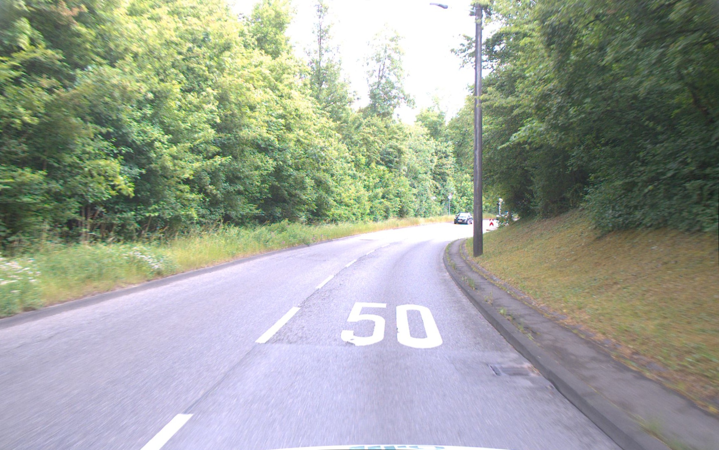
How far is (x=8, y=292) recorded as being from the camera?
816 centimetres

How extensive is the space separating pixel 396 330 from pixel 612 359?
343 centimetres

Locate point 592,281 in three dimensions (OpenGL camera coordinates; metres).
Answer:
(4.27, -1.07, -11.36)

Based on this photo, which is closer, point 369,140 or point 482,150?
point 482,150

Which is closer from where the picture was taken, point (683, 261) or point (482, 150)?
point (683, 261)

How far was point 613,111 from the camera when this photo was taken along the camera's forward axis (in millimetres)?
15110

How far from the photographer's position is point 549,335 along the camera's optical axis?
7.67m

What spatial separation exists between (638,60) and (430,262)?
15.1m

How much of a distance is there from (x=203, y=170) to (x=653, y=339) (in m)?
14.2

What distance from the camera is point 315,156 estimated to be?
29.7 m

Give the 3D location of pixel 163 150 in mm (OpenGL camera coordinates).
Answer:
(-5425, 1821, -16217)

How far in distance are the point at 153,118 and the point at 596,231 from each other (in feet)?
41.5

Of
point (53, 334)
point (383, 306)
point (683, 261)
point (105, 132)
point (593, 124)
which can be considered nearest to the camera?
point (53, 334)

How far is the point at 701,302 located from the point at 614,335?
48.9 inches

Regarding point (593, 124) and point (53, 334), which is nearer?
point (53, 334)

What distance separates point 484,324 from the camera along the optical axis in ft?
31.4

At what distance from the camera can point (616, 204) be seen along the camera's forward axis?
1562 centimetres

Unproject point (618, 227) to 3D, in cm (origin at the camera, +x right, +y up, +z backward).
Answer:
(629, -14, -1503)

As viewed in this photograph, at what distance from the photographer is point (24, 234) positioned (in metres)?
12.4

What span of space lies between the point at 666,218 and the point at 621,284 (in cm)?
304

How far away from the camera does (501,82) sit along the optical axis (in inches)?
833

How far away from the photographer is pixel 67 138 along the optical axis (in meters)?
11.8

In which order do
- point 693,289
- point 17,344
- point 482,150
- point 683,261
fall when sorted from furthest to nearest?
point 482,150, point 683,261, point 693,289, point 17,344
